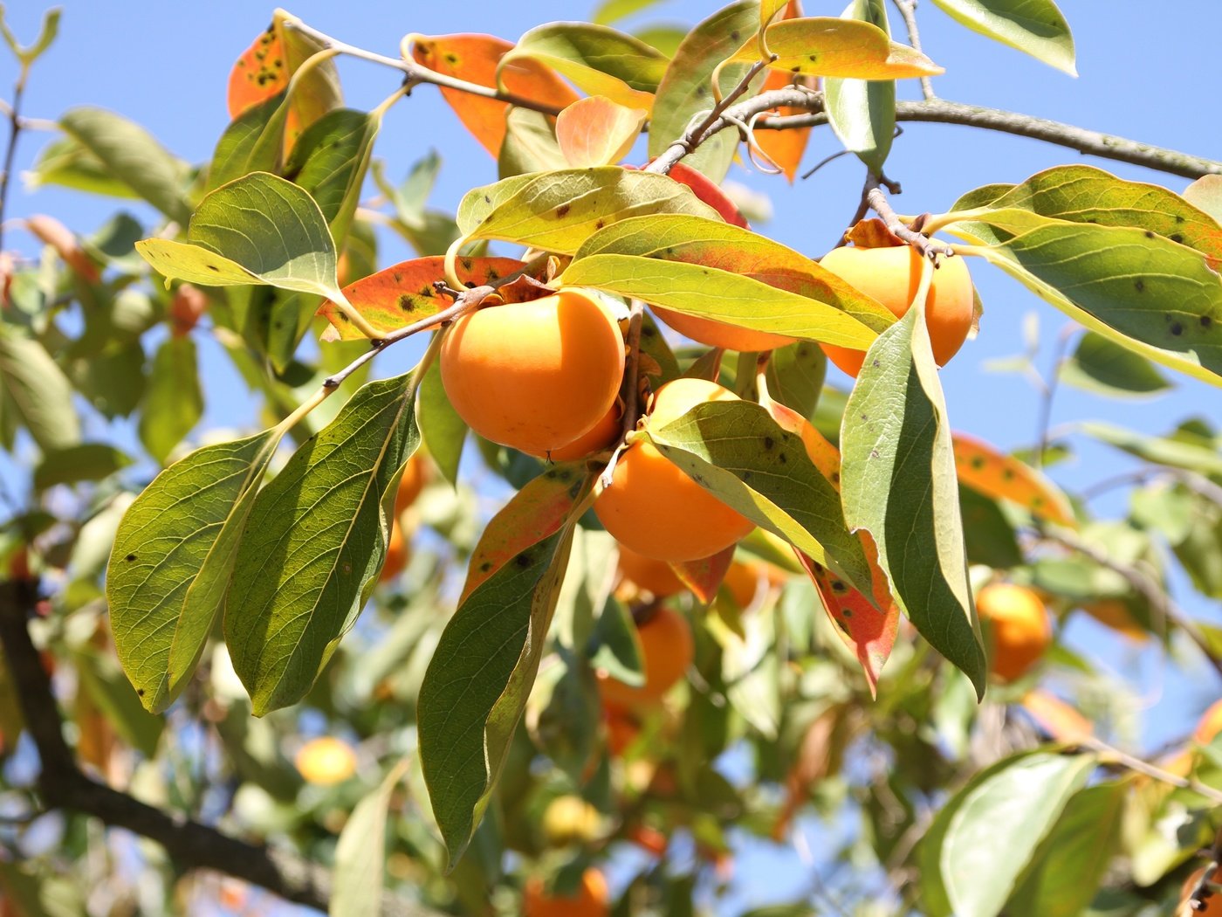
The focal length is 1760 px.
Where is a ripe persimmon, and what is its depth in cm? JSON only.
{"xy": [668, 491], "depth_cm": 61.5}
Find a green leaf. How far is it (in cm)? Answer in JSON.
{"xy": [494, 651], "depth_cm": 63.0}
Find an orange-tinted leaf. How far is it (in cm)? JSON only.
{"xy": [828, 584], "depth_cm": 62.4}
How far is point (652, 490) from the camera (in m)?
0.615
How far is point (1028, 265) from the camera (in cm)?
62.6
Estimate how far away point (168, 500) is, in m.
0.622
